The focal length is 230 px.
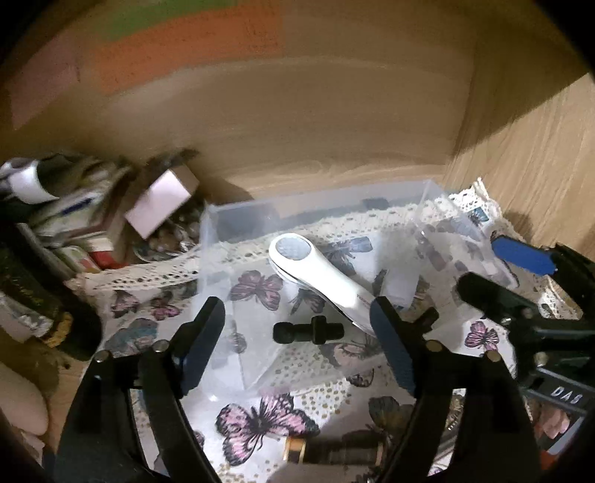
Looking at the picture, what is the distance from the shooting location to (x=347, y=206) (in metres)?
0.25

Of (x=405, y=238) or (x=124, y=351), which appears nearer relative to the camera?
(x=124, y=351)

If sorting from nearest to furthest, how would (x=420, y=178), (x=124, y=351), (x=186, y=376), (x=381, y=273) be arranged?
(x=186, y=376)
(x=124, y=351)
(x=381, y=273)
(x=420, y=178)

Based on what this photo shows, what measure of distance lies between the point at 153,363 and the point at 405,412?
0.19 m

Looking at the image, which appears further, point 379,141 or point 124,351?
point 379,141

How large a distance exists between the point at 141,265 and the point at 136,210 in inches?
2.17

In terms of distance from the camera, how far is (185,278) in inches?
8.42

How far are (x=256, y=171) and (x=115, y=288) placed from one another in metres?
0.22

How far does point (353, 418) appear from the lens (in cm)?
13.7

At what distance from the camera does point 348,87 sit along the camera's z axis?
227 millimetres

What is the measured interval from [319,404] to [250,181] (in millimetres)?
263

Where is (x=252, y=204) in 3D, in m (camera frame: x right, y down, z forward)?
(-0.041, -0.032, 0.203)

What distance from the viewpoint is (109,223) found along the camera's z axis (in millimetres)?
161

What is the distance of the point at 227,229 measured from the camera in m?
0.22

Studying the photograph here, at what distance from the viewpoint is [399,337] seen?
77mm

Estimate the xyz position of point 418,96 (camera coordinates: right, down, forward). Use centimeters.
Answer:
(17.4, -20.7, 24.8)

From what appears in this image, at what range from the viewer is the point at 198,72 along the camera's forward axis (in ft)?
0.56

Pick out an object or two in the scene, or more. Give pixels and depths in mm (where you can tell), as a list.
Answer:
- clear plastic bin (238, 223)
- butterfly-print cloth (260, 416): 138 mm
